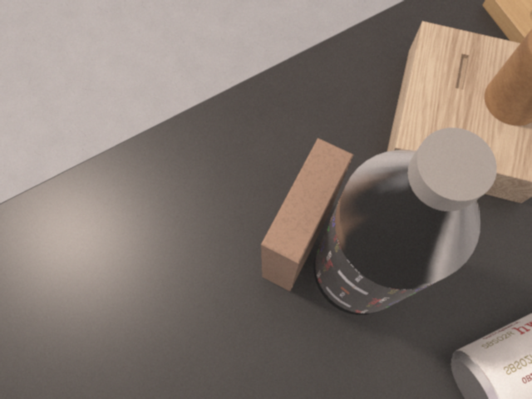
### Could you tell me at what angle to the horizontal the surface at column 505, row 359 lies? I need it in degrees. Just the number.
27

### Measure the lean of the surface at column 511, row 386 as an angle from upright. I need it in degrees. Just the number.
83

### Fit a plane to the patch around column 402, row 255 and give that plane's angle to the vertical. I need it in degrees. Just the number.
27

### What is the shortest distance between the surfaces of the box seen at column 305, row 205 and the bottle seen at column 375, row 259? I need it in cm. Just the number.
0.5

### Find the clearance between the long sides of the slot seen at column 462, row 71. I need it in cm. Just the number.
0.6

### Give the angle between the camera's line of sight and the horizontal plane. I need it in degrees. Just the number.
71

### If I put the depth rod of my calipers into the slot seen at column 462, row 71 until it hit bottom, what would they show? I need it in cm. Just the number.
0.5

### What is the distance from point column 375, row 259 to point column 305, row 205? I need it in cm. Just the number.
6.8

